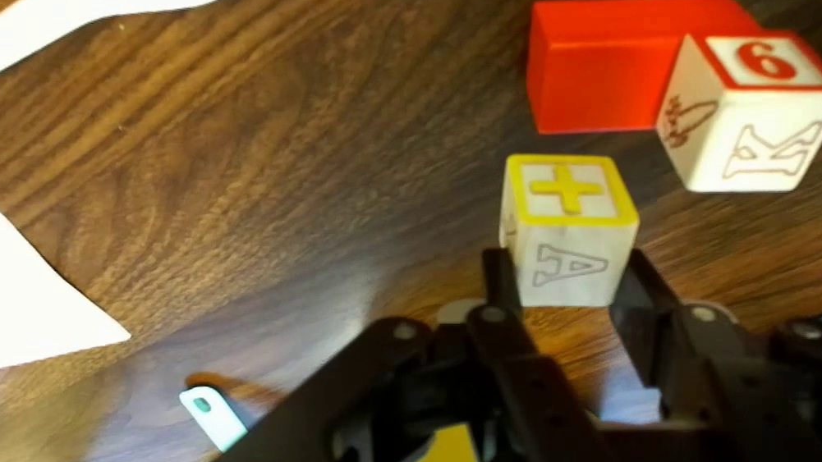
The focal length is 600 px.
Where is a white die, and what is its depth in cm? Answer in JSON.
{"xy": [755, 94], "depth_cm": 13.7}
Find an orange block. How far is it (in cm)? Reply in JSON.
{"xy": [605, 41], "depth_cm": 15.9}
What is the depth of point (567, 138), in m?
0.215
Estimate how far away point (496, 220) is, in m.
0.241
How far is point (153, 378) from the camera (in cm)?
30.3
